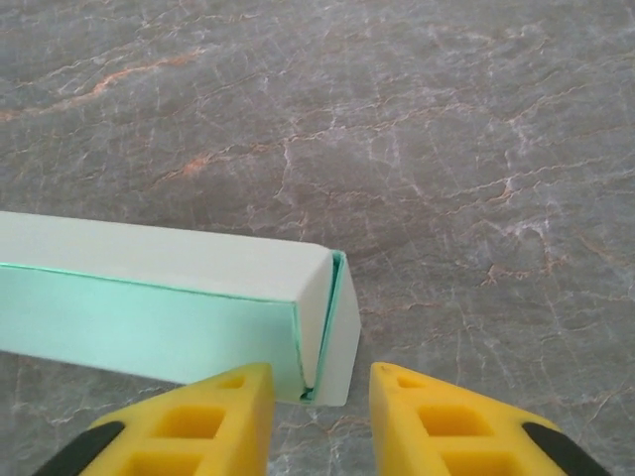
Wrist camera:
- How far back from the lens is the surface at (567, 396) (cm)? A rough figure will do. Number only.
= 18
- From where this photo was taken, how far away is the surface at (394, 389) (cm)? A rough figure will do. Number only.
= 8
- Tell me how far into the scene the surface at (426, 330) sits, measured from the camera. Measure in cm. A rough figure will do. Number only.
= 20
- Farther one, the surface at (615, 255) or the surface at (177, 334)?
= surface at (615, 255)
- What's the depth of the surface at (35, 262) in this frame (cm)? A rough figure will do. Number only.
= 10
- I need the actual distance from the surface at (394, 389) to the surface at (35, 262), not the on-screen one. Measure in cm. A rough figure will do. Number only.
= 10
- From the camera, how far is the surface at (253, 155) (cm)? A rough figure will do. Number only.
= 25
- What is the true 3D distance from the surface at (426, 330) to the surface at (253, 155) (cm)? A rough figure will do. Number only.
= 15
